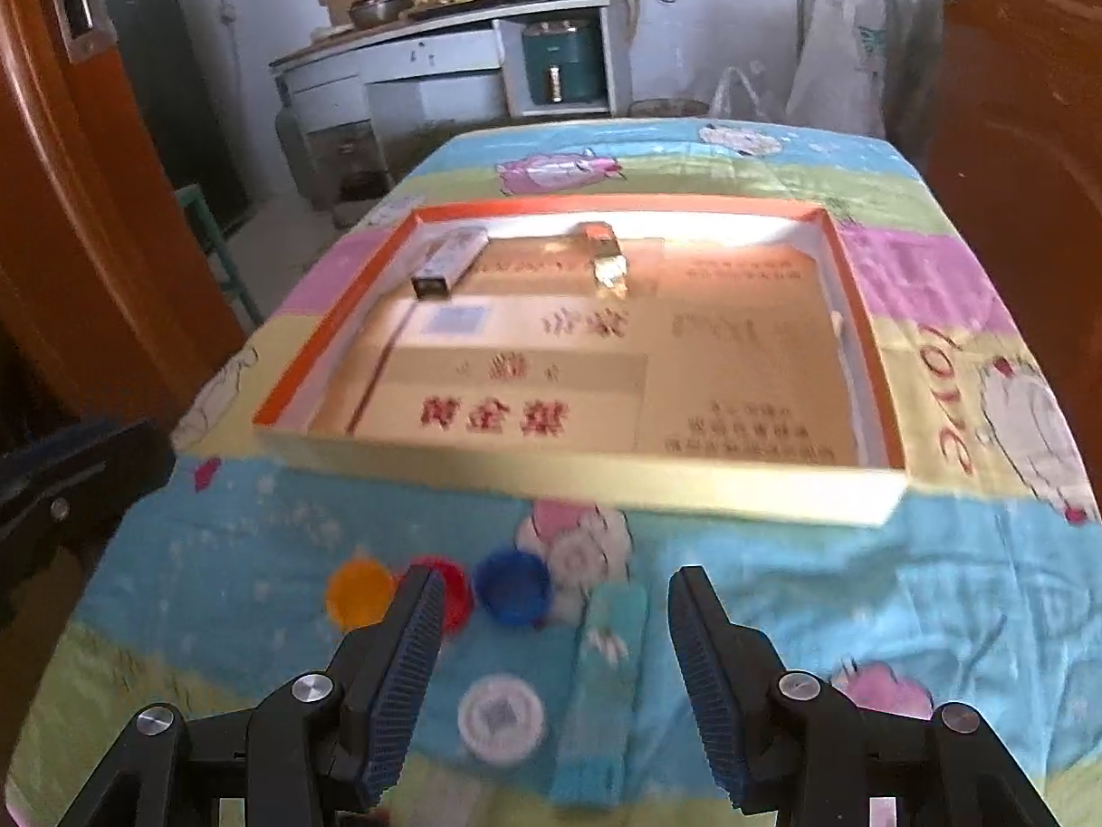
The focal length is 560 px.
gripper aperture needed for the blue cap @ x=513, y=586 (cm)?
3.0 centimeters.
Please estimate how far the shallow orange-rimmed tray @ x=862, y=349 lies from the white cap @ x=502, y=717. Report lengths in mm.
230 millimeters.
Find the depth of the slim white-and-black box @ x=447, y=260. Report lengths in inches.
14.1 inches.
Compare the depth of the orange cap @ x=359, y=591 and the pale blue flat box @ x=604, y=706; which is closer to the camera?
The pale blue flat box.
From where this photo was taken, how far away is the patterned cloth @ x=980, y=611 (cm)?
17.0 centimeters.
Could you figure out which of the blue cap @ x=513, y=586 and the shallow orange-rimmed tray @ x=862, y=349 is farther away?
The shallow orange-rimmed tray.
